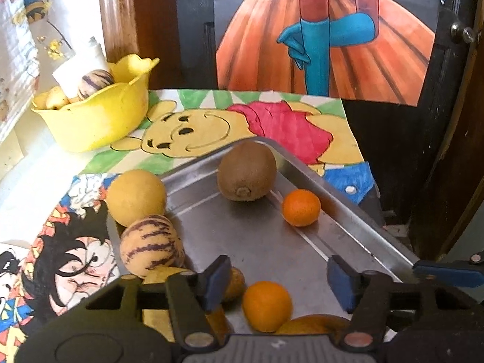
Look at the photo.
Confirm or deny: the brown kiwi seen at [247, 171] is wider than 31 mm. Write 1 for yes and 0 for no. 1
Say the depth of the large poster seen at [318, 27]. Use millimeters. 585
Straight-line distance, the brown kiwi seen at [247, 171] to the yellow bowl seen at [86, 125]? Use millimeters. 245
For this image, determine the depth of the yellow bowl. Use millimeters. 286
